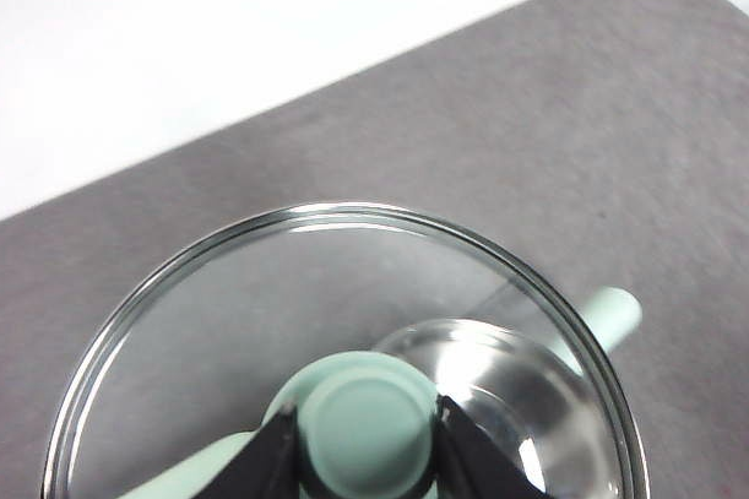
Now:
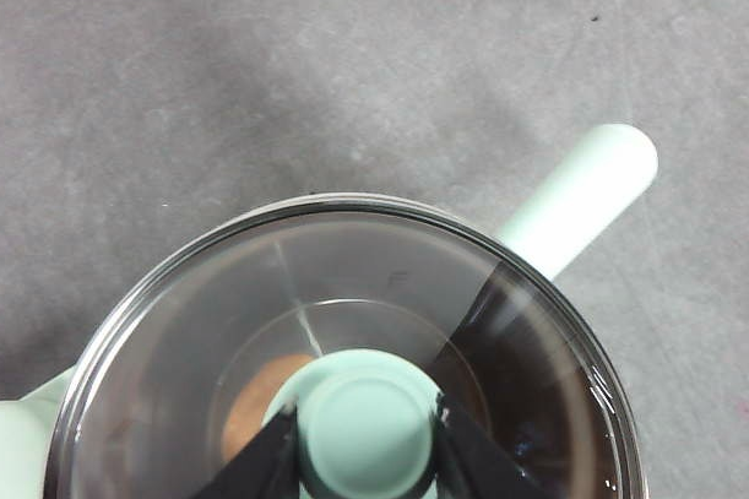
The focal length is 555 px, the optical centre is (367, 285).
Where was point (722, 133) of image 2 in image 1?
[695, 294]
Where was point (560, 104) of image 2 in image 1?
[580, 270]
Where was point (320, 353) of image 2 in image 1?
hidden
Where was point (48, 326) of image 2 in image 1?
[234, 401]
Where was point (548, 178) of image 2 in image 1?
hidden
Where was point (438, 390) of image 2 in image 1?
moved
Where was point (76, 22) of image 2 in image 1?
[259, 205]
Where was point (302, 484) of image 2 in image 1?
moved
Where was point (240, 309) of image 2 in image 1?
hidden
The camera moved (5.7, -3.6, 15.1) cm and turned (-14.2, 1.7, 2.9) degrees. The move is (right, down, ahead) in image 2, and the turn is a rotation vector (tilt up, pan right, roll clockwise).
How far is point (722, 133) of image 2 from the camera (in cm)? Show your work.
Match in image 1: (695, 294)
Lens distortion: small
Corrected for the turn = (695, 294) rotated by (14.2, -1.7, -2.9) degrees = (679, 138)
Parallax in x = 679 − 722 = -43 px
Pixels from centre = 679 − 367 = 312 px
Depth = (focal length × move right − pixels from centre × move ahead) ÷ parallax = (555 × 5.7 − 312 × 15.1) ÷ (-43) = (3163.5 − 4711.2) ÷ (-43) = -1547.7 ÷ (-43) = 36.0 cm
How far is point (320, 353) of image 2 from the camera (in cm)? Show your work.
Match in image 1: hidden, so can't triangulate
Depth ≈ 18.8 cm
